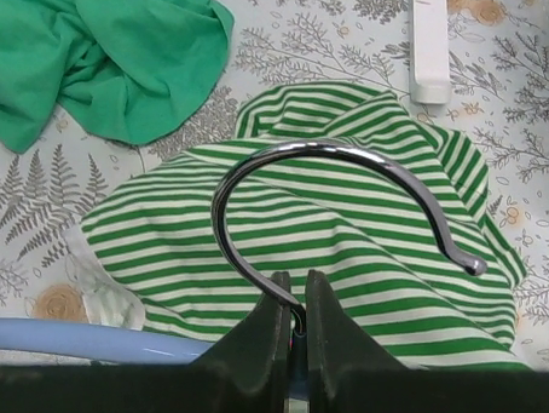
From the camera's point of view, which is nearer: the point at (357, 105) or the point at (138, 273)? Answer: the point at (138, 273)
Give the depth of the point at (184, 16) relative to the camera. Answer: approximately 0.402 m
Of the point at (457, 158) and the point at (67, 64), which sits deeper in the scene? Answer: the point at (67, 64)
Does the point at (142, 308) appear deeper in the image than the point at (5, 228)? Answer: no
how far apart the point at (357, 105) and the point at (457, 158) Answer: approximately 0.086 m
